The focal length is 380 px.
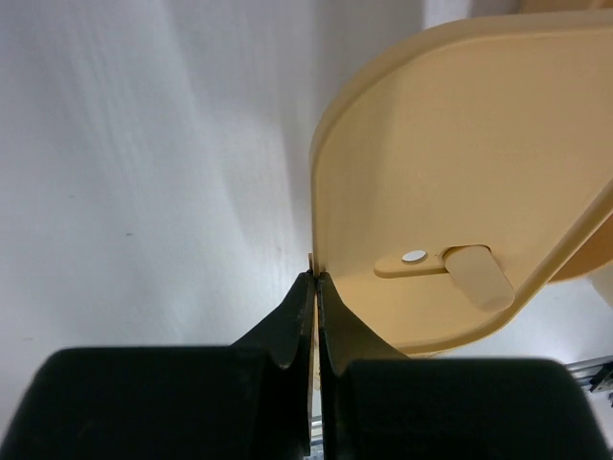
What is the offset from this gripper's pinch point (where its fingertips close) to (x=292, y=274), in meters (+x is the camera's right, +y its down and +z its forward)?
(-0.013, 0.010, 0.099)

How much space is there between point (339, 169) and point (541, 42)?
0.058 m

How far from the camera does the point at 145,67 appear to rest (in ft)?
0.481

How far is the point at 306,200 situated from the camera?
0.208 m

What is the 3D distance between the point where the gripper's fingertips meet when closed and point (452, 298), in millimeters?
72

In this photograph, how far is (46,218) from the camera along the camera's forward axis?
185 millimetres

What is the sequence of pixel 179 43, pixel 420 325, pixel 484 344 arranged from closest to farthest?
1. pixel 179 43
2. pixel 420 325
3. pixel 484 344

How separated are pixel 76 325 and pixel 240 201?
147 millimetres

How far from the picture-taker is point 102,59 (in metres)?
0.142

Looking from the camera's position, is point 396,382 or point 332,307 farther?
point 332,307

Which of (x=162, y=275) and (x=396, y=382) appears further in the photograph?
(x=162, y=275)

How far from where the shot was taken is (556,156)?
0.380ft

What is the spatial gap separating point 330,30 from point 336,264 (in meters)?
0.094

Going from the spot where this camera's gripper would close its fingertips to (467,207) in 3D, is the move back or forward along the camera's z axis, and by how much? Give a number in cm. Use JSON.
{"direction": "back", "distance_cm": 1.9}

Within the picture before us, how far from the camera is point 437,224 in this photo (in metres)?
0.136

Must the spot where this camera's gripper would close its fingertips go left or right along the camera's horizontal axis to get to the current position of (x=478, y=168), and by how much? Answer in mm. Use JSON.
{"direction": "right", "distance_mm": 52}

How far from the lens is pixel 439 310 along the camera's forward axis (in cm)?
18.2

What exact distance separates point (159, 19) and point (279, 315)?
0.118 meters

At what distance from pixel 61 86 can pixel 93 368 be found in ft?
0.507

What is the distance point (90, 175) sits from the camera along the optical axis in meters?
0.174

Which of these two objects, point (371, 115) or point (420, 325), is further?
point (420, 325)

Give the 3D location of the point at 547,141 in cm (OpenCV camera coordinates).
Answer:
(7.1, -2.7, 11.1)

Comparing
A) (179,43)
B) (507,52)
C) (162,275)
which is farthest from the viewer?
(162,275)

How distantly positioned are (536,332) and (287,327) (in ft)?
1.266

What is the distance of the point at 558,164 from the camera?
119 millimetres

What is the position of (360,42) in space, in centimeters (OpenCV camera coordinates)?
(2.1, -7.9, 15.6)

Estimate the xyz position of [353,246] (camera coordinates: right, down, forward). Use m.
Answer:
(0.016, 0.006, 0.140)
